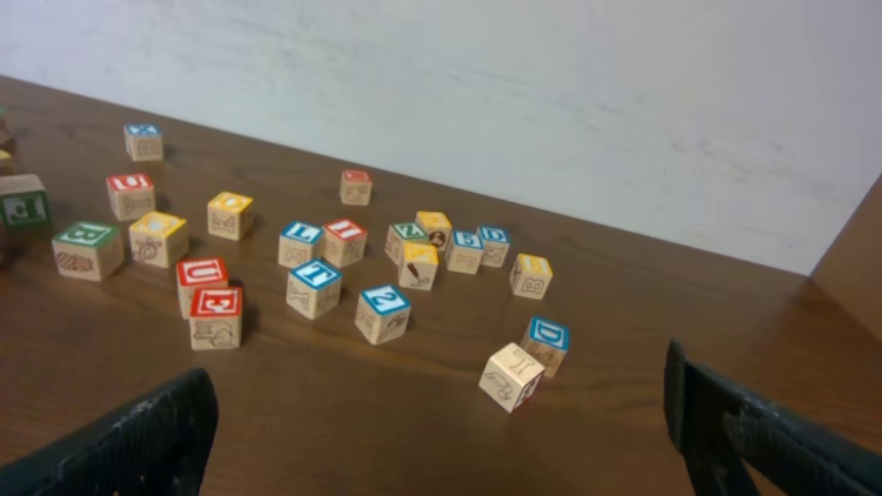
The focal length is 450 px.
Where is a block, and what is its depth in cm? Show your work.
Pixel: (87, 245)
Edge pixels: (88, 222), (88, 279)
Apparent size = 279 − 222 = 57 px
True size ≈ 4.2 cm
Distance from the camera = focal length × true size / apparent size = 450 × 4.2 / 57 = 33.2 cm
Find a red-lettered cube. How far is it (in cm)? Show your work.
Pixel: (215, 309)
Edge pixels: (217, 288), (217, 349)
Apparent size = 349 − 288 = 61 px
True size ≈ 4.1 cm
Distance from the camera = focal length × true size / apparent size = 450 × 4.1 / 61 = 30.2 cm
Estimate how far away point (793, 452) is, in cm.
6.4
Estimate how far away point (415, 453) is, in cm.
27.1
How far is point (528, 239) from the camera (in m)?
0.549
